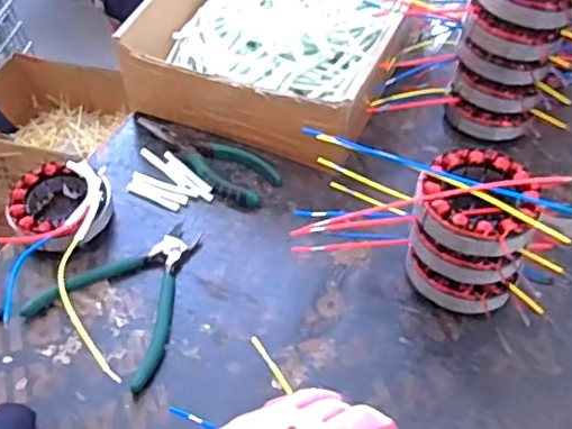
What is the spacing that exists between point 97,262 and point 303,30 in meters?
0.319

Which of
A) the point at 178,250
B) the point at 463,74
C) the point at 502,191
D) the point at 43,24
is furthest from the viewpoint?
the point at 43,24

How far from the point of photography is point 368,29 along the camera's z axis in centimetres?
66.8

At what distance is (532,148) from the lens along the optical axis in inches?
25.30

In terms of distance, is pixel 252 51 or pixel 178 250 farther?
pixel 252 51

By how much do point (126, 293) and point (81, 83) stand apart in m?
0.782

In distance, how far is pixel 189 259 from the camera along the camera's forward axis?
546mm

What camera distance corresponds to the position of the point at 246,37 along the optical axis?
0.680 metres

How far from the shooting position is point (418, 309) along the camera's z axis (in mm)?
521

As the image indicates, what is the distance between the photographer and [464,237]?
18.36 inches

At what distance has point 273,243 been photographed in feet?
1.838

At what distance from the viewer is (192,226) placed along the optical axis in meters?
0.570

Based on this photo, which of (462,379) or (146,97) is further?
(146,97)

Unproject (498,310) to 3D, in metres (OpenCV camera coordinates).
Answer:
(0.165, 0.075, 0.511)

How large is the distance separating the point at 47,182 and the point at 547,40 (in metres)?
0.455

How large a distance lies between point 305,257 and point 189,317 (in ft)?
0.364

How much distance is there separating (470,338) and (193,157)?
290 millimetres

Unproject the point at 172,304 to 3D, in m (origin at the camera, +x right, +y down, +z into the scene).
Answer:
(-0.092, 0.073, 0.516)

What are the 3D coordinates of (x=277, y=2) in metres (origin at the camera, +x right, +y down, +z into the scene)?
(-0.010, -0.228, 0.693)

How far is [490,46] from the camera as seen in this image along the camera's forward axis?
1.869ft

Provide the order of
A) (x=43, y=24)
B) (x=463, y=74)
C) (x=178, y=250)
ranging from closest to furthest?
(x=178, y=250)
(x=463, y=74)
(x=43, y=24)

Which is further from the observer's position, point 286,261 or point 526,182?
point 286,261

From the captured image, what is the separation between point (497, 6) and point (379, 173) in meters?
0.175
